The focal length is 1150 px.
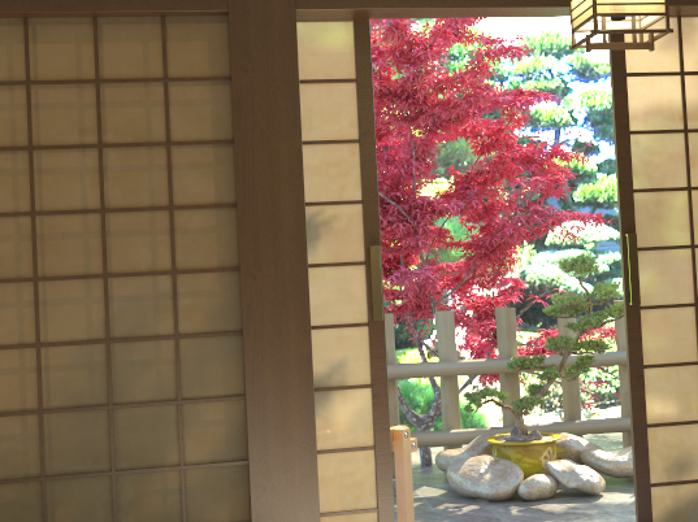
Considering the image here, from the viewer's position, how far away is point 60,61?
450cm

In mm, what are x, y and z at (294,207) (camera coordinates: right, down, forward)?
(-209, -210, 4486)

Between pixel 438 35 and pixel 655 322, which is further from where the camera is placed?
pixel 438 35

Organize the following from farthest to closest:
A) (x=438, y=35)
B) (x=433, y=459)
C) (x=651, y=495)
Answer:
(x=433, y=459)
(x=438, y=35)
(x=651, y=495)

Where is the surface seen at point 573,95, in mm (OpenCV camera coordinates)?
(2198, -1621, 11099)

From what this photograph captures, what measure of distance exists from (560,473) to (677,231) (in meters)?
1.97

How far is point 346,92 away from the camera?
186 inches

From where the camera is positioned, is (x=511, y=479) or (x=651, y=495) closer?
(x=651, y=495)

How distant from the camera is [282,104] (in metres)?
4.49

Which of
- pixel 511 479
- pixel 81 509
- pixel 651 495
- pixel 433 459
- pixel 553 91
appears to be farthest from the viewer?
pixel 553 91

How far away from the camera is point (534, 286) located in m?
11.1

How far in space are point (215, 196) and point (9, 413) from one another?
1113 mm

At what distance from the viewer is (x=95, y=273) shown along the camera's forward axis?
4.50 m

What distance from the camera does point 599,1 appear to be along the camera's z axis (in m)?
3.13

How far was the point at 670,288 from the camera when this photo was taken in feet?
15.9

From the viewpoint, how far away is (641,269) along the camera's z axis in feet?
15.8

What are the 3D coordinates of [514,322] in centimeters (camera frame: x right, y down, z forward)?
(107, 40, 739)

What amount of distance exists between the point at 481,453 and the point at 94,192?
329 cm

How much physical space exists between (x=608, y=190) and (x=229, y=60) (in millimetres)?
7171

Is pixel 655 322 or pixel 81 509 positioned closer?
pixel 81 509

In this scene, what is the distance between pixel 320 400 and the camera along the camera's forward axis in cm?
469

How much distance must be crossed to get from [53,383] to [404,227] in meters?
3.47

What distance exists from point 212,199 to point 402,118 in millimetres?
2979
